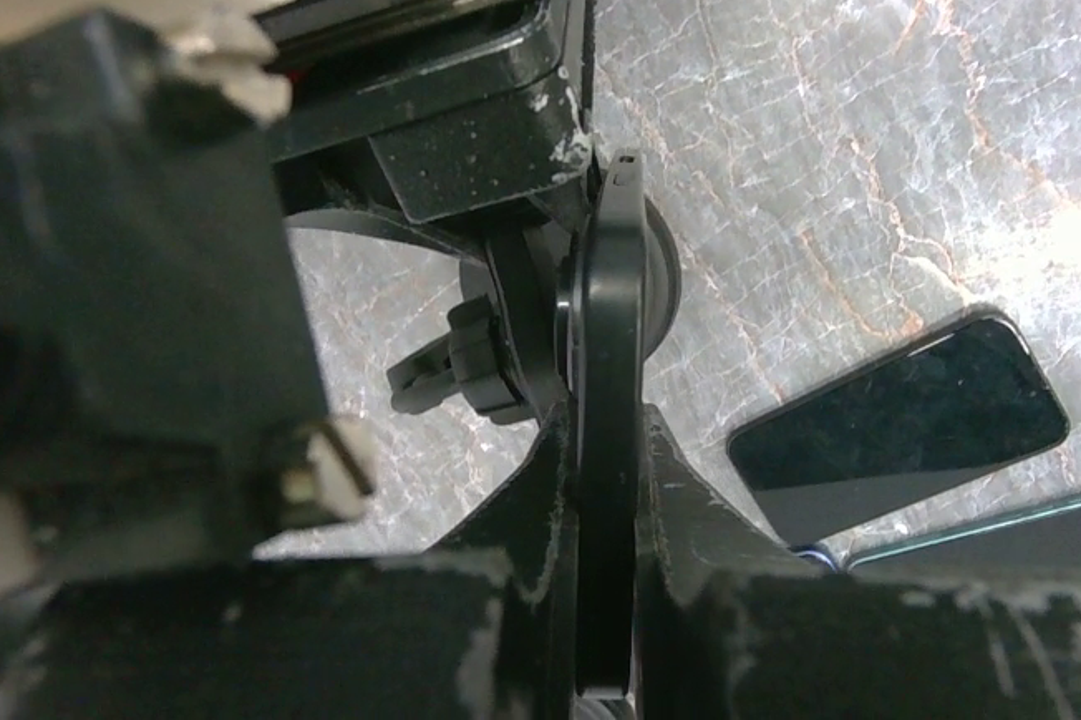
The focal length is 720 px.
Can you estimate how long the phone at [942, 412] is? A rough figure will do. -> 144mm
